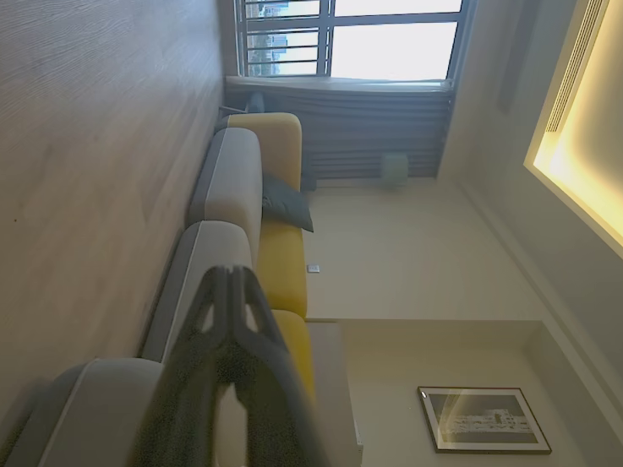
If I'm looking through this camera, how far away is pixel (183, 57)? Answer: Depth: 2.04 m.
please estimate depth for pixel (432, 440) Answer: It's about 2.48 m away.
Which lies at the greater depth: pixel (608, 31) or pixel (76, 180)? Answer: Farther: pixel (608, 31)
Is pixel (430, 387) nearer to the point the photo was taken from than pixel (71, 327)? Reply YES or NO. Answer: NO
the depth at pixel (78, 67)? Answer: I'd say 0.94 m.
Calculate the distance from pixel (78, 67) to pixel (71, 327). Answer: It comes to 0.64 m.
